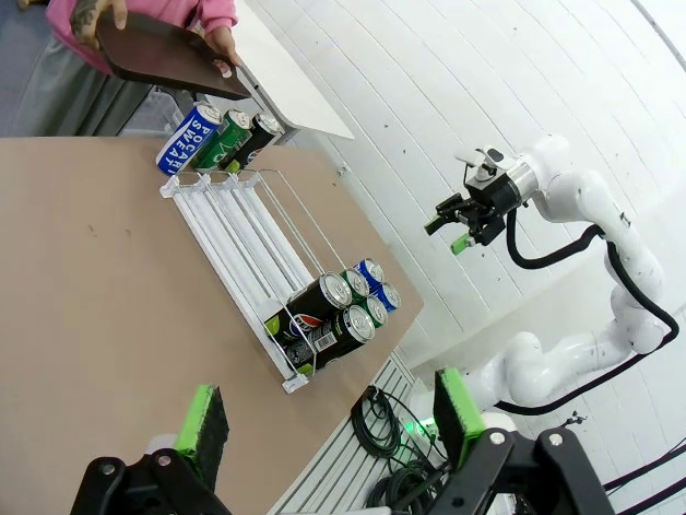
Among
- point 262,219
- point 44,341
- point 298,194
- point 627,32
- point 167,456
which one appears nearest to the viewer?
point 167,456

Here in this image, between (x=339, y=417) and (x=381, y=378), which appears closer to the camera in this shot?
(x=339, y=417)

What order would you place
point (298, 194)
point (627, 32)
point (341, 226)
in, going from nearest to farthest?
point (298, 194), point (341, 226), point (627, 32)

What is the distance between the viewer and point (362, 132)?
217.3 centimetres

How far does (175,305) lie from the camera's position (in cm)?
49.1

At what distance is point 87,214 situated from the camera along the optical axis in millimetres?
448

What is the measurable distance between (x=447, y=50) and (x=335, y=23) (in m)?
0.691

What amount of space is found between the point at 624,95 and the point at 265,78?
5.787ft

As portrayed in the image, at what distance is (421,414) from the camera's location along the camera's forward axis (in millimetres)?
1005

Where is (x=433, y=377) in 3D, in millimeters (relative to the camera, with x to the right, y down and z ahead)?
(531, 706, 2219)

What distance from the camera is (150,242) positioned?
0.514m

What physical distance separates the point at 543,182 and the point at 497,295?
144.5 cm

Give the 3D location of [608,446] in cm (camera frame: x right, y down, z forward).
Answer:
(161.2, 113.6, 181.2)

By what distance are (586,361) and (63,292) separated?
1032 millimetres

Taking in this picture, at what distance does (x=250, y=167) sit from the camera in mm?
840

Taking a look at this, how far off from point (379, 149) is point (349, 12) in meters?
0.868

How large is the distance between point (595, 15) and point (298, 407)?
2297 millimetres

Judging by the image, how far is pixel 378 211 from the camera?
2.218m

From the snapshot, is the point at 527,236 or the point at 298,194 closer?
the point at 298,194

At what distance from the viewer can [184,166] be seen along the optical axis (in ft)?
2.025

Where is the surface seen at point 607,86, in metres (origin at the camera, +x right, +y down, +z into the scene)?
(1.372, -0.888, 1.591)

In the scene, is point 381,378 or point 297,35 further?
point 297,35

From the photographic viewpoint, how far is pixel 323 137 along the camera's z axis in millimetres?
2267
